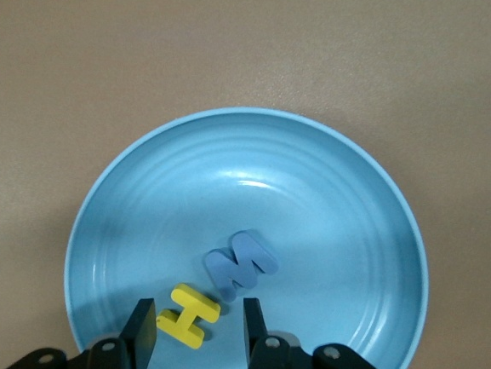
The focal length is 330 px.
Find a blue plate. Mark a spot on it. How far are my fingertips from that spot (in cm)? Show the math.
Where the fingertips would meet: pixel (198, 314), depth ≈ 16.4 cm
Blue plate: pixel (214, 175), depth ≈ 19.0 cm
Forward = object depth - fingertip depth = 19.0 - 16.4 = 2.6 cm
Right of the fingertips ≈ 0.7 cm
Down from the fingertips ≈ -7.1 cm
Total distance = sqrt(forward^2 + right^2 + down^2) = sqrt(2.6^2 + 0.7^2 + (-7.1)^2) = 7.6 cm
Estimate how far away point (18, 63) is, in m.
0.197
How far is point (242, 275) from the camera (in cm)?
19.0
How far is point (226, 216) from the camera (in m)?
0.193
